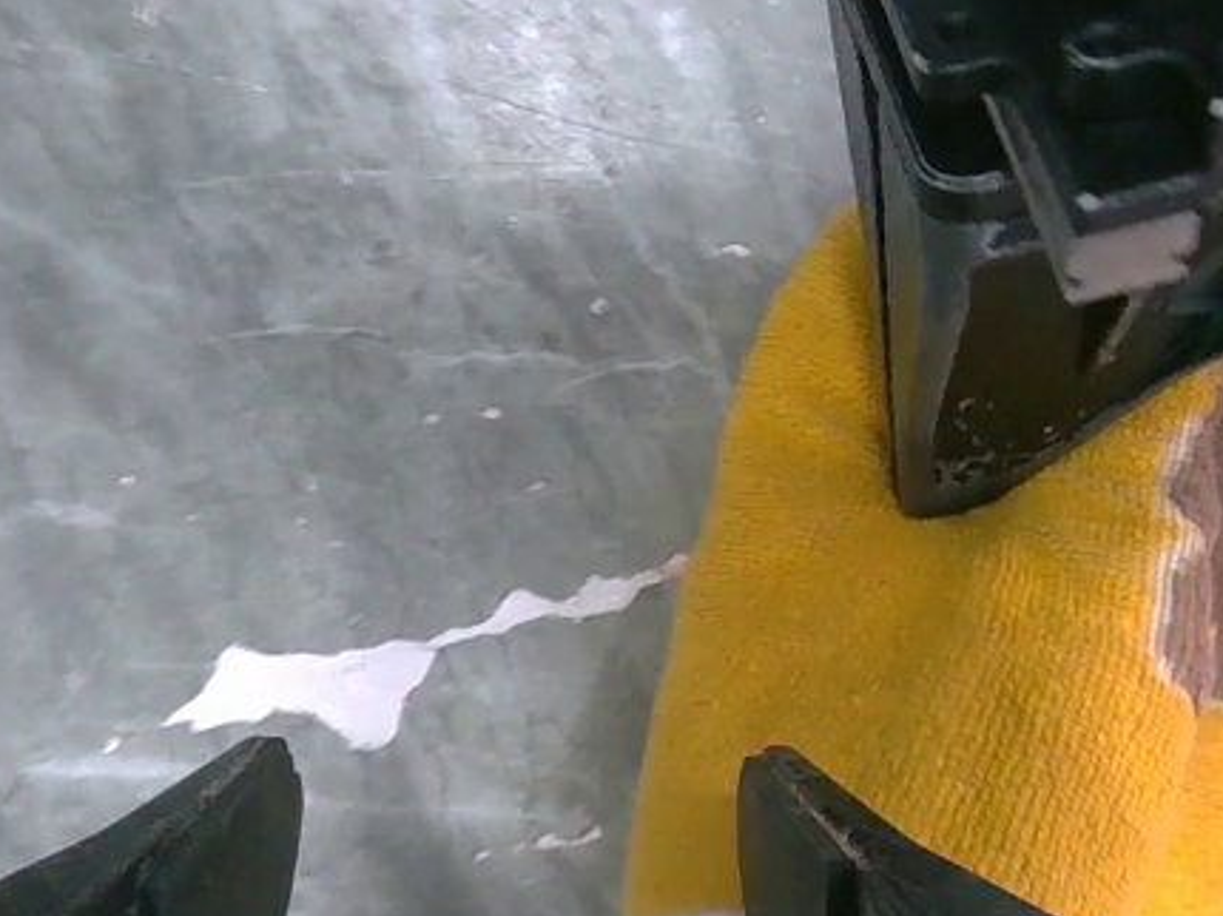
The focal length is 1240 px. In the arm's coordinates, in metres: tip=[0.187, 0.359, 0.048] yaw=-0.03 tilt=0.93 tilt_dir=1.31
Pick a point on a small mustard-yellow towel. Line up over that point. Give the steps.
Small mustard-yellow towel: pixel (1122, 675)
Spot straight below the gripper: (446, 750)
Gap right in the picture ≈ 0.077 m
Gap up in the picture ≈ 0.012 m
Picture right, in the arm's axes = (cos(yaw), sin(yaw)) = (cos(-0.03), sin(-0.03)) = (1.000, -0.030)
Picture up, in the arm's axes = (-sin(yaw), cos(yaw)) = (0.030, 1.000)
Move = gap right * picture right + gap up * picture up = 0.077 * (1.000, -0.030) + 0.012 * (0.030, 1.000) = (0.077, 0.010) m
Goal = tip + move = (0.187, 0.359) + (0.077, 0.010) = (0.264, 0.369) m
Length of the move = sqrt(0.077^2 + 0.010^2) = 0.078 m
Lined up to begin with (within 0.02 m)? 0.078 >= 0.02, so no
